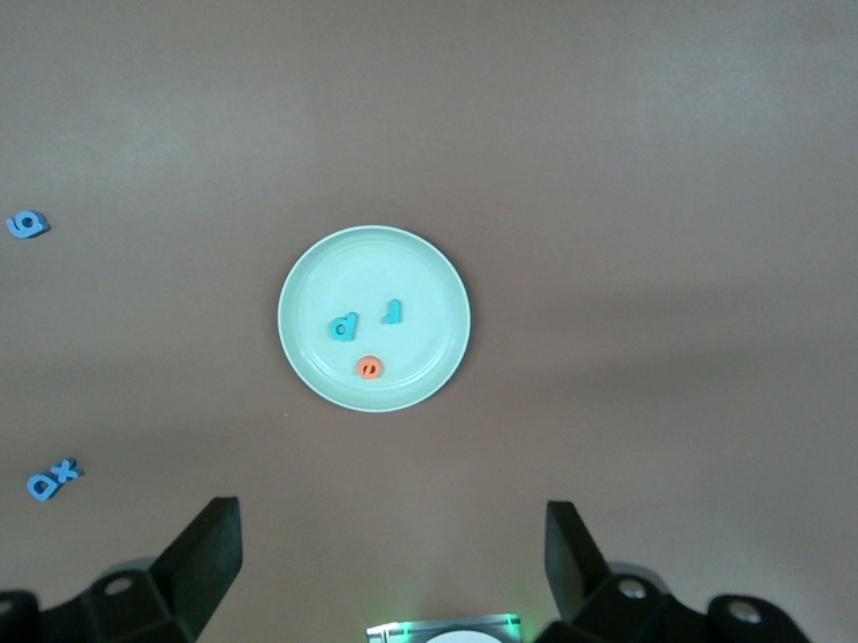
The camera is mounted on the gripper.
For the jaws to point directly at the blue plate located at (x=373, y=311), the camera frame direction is up.
